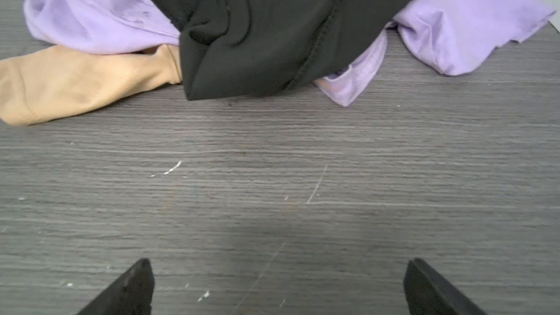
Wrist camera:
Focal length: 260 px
- which way to slide the lilac cloth at 88,9 so it lines up with the gripper, left or right in the photo?
(A) left (B) right
- (B)
- Where the tan cloth at 54,83 currently is, that's where the lilac cloth at 88,9 should go; what's the move in the camera's left/right, up/down and forward/back directions?
(A) left: 28 mm / up: 49 mm / forward: 5 mm (B) right: 28 mm / down: 49 mm / forward: 5 mm (C) left: 28 mm / down: 49 mm / forward: 5 mm (D) right: 28 mm / up: 49 mm / forward: 5 mm
- (C)
